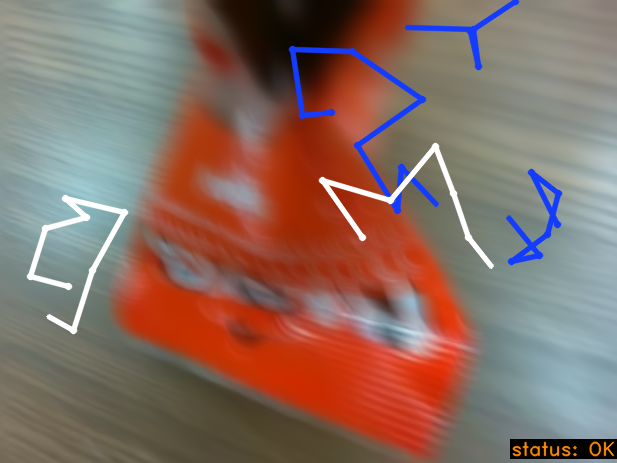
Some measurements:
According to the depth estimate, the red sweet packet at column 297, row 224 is 10 cm from the camera.
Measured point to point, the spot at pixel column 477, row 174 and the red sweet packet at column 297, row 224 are 8 cm apart.
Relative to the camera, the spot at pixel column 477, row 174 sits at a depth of 15 cm.
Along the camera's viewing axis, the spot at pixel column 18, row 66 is 19 cm out.
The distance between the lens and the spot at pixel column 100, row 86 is 18 cm.
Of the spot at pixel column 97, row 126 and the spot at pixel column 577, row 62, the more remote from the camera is the spot at pixel column 97, row 126.
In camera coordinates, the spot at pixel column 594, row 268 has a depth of 14 cm.
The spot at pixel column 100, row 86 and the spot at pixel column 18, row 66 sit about 5 cm from each other.
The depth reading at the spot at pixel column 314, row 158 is 10 cm.
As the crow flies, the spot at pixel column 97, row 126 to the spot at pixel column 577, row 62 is 19 cm.
